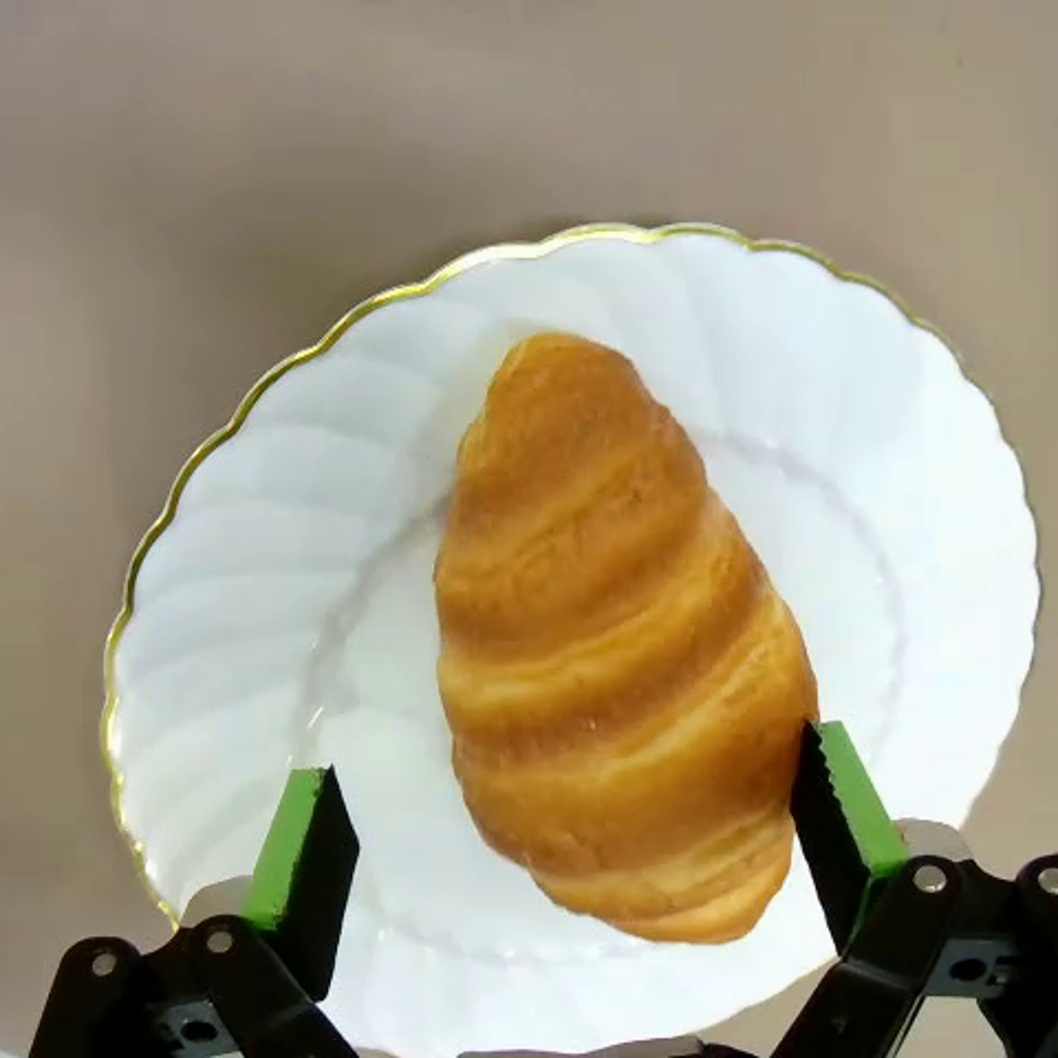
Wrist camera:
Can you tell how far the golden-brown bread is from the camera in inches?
Around 5.0 inches.
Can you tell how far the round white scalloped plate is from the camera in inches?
Around 5.7 inches.
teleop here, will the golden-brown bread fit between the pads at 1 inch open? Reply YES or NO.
NO.
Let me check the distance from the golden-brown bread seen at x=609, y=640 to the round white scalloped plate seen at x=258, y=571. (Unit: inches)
About 2.6 inches, straight-line.
